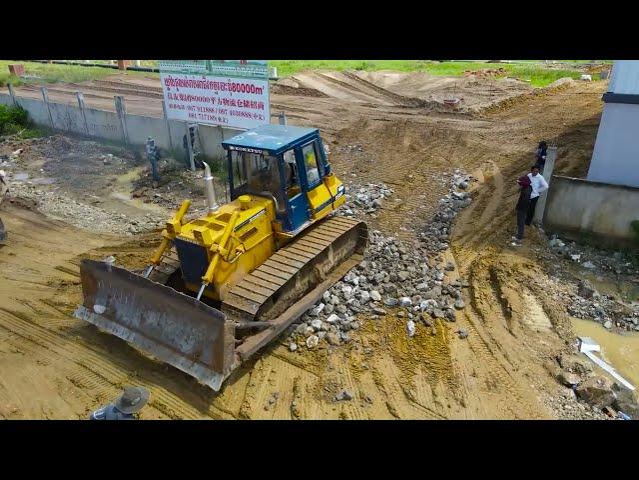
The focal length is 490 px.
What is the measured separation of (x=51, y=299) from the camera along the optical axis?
26.9ft

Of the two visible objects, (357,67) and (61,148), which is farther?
(357,67)

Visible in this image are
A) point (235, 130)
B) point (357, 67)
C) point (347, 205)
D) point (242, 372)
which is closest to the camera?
point (242, 372)

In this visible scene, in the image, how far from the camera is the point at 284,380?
21.5 feet

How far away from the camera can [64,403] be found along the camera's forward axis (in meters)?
6.17

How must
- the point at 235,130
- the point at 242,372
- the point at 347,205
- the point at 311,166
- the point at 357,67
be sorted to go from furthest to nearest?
the point at 357,67 > the point at 235,130 > the point at 347,205 > the point at 311,166 > the point at 242,372

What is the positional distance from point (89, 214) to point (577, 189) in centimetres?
1067

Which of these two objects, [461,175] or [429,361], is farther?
[461,175]

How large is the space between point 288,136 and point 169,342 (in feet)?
11.6

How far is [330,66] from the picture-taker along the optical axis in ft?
90.1

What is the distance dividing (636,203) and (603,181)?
146 cm

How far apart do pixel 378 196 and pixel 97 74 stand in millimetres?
24448

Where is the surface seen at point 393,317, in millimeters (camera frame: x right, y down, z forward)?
(1148, 1195, 7590)

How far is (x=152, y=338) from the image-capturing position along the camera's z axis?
670 cm

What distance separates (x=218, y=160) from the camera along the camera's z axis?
543 inches

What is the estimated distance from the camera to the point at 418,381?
21.1 ft

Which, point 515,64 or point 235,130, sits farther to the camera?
point 515,64

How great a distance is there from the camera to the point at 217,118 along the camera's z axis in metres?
13.1

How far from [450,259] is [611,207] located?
3.06 meters

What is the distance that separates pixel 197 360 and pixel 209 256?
1.41 metres

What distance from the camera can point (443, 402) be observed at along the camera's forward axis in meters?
6.11

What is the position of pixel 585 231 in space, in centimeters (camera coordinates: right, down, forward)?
(504, -16, 930)

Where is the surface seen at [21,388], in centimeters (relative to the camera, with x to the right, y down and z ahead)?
(-387, 192, 638)
